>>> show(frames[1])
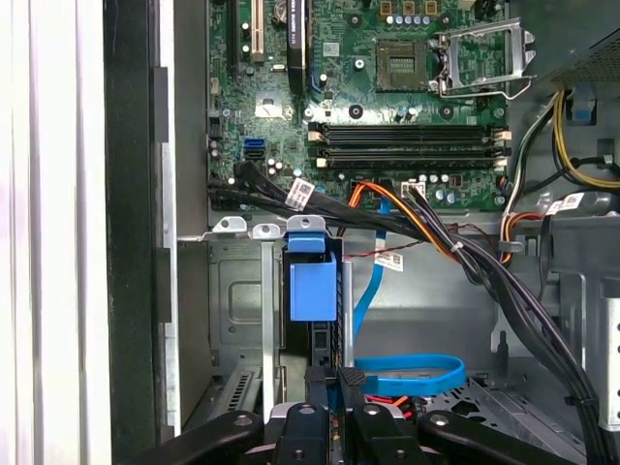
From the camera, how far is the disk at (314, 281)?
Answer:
The disk at (314, 281) appears at a camera distance of 17.6 centimeters.
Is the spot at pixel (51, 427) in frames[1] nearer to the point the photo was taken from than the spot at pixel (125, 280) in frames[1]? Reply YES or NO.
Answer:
NO
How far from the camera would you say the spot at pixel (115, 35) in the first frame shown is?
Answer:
From the lens, the spot at pixel (115, 35) in the first frame shown is about 15.6 centimeters away.
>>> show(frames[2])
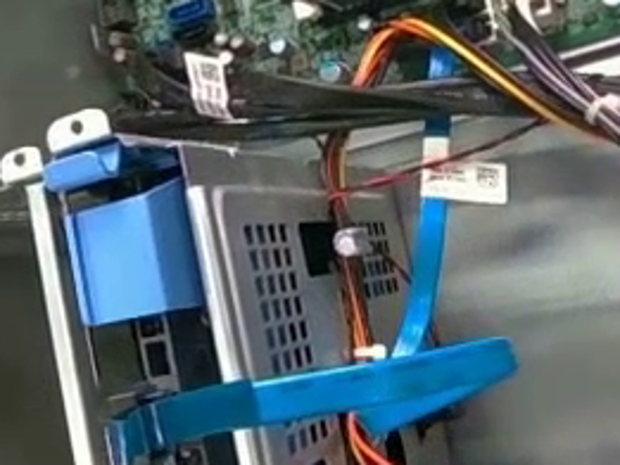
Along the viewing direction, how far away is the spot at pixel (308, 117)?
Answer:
Measured from the camera, the spot at pixel (308, 117) is 28.0 centimeters away.
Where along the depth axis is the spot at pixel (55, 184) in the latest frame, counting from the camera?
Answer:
The camera sees the spot at pixel (55, 184) in the latest frame at a depth of 21.2 centimeters.
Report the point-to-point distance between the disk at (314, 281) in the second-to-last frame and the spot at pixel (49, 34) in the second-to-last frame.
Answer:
Between the disk at (314, 281) in the second-to-last frame and the spot at pixel (49, 34) in the second-to-last frame, the distance is 34.1 centimeters.
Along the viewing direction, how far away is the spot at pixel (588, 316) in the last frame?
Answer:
The distance from the camera to the spot at pixel (588, 316) in the last frame comes out to 32.7 centimeters.
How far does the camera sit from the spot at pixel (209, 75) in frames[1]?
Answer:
The distance from the camera to the spot at pixel (209, 75) in frames[1] is 31.4 centimeters.
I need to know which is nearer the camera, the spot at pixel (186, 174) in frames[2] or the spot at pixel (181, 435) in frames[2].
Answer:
Comparing how far the spot at pixel (186, 174) in frames[2] and the spot at pixel (181, 435) in frames[2] are from the camera, the nearer is the spot at pixel (181, 435) in frames[2].
